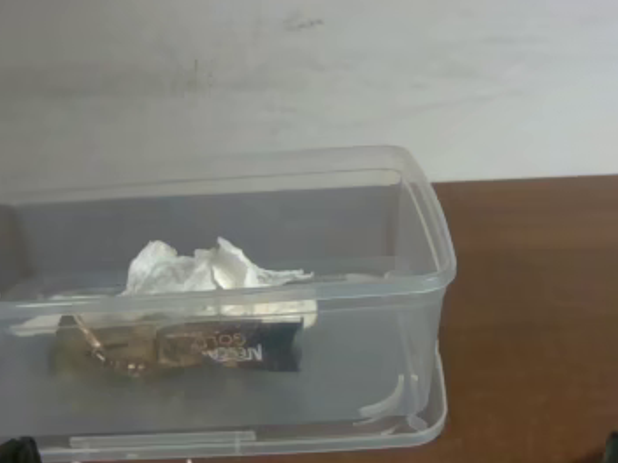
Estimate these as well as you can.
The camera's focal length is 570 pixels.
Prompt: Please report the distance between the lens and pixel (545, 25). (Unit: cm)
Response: 54.2cm

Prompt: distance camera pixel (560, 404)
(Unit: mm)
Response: 324mm

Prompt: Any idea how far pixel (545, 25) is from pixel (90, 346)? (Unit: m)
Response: 0.488m

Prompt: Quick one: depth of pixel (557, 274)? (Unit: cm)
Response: 44.7cm

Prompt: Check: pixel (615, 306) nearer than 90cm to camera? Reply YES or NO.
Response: YES

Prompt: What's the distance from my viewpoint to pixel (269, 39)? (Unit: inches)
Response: 22.2in

